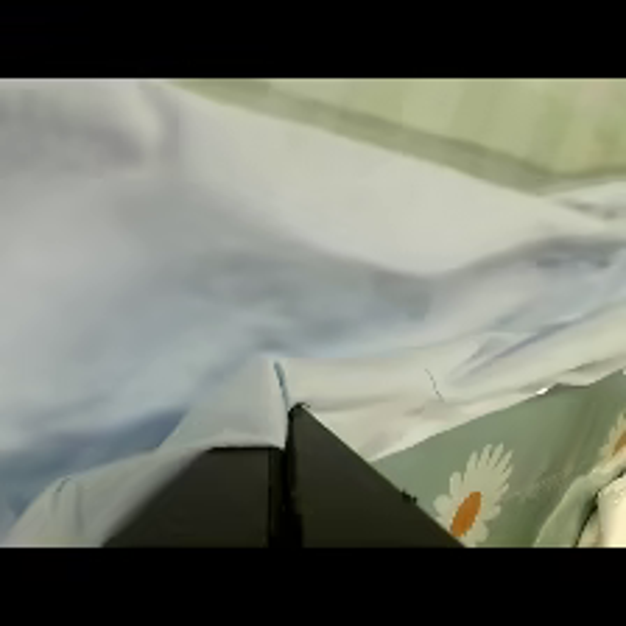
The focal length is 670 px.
Operator: What depth would a depth sensor at the camera report for the spot at (311, 258) in cm?
Robot: 29.4
Operator: Range to the spot at (244, 333) in cm?
Robot: 29.0
Operator: Report the depth value at the spot at (613, 395). (in cm)
Robot: 64.6
Operator: Which is farther away in this picture, the spot at (325, 166) or the spot at (20, 275)?
Robot: spot at (325, 166)
Operator: Who's farther from the camera here, the spot at (448, 99) or the spot at (602, 389)?
Robot: spot at (602, 389)
Operator: Based on this photo, what's the distance between the spot at (602, 389) and the spot at (613, 395) in cm?
Robot: 3.8
Operator: How far is the spot at (311, 258) located from the spot at (20, 275) in cm?
Robot: 12.5
